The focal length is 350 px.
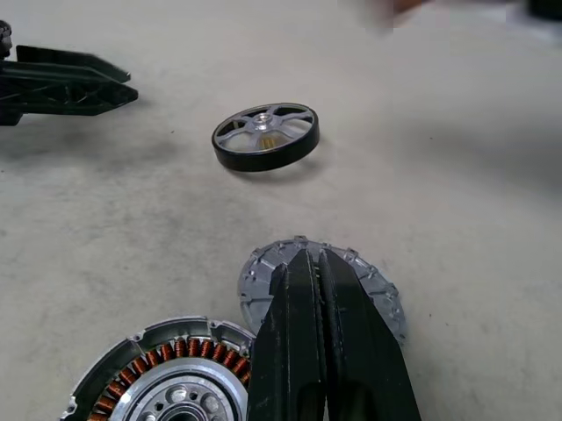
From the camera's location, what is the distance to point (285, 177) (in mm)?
252

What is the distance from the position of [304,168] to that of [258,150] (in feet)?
0.144

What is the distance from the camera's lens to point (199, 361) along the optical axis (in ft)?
0.461

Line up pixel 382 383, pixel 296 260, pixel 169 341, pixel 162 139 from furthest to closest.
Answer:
pixel 162 139 → pixel 169 341 → pixel 296 260 → pixel 382 383

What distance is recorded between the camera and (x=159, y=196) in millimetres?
233

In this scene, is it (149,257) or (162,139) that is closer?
(149,257)

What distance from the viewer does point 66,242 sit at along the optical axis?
8.16 inches

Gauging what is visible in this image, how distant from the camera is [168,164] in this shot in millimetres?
253

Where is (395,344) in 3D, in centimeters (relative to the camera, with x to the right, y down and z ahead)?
(2.3, 2.6, 6.5)

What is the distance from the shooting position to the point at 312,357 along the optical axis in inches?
2.42

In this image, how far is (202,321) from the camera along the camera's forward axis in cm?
14.8

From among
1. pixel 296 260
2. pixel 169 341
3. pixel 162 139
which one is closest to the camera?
pixel 296 260

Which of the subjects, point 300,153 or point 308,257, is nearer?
point 308,257

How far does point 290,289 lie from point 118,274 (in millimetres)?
152

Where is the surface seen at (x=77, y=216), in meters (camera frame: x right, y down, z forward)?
(-0.127, 0.005, 0.220)

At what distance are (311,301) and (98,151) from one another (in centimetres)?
24.3

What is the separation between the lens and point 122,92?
0.245 meters

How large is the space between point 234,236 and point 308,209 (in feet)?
0.176

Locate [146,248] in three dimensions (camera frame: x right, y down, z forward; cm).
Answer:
(-7.8, 2.4, 20.6)

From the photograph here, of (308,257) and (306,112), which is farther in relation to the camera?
(306,112)

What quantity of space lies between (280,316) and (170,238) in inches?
6.11

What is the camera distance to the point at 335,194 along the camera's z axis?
0.242 metres

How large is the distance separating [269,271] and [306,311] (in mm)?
69
